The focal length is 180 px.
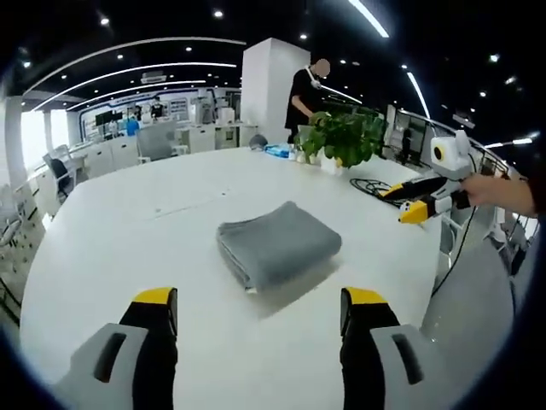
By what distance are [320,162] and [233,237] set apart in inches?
27.30

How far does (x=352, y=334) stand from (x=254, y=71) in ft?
13.309

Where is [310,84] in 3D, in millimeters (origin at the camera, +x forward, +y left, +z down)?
(1454, -436, -1213)

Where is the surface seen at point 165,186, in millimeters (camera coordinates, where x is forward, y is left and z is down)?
(566, 361, -75)

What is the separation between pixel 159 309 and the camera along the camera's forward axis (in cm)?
6.9

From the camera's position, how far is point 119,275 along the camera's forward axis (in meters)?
0.235

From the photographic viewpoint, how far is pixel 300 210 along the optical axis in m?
0.364

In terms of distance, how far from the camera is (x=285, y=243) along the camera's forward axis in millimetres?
286

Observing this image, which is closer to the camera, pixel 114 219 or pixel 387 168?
pixel 114 219

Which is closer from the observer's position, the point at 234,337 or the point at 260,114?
the point at 234,337

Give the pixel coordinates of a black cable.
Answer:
[375,186]

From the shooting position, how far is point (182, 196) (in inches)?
20.13

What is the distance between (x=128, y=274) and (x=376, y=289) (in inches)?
17.94

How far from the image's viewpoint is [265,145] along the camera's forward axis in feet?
3.508

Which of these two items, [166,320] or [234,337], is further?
[234,337]

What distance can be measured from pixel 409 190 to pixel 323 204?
0.289 meters

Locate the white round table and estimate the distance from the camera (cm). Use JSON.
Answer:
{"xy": [128, 248], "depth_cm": 29.9}

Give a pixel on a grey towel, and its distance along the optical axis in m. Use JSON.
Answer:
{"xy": [278, 243], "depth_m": 0.288}

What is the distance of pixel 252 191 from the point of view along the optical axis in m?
0.564

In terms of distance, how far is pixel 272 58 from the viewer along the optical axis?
8.293ft

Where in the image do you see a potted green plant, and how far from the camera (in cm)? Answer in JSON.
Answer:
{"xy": [341, 137], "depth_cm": 66.0}
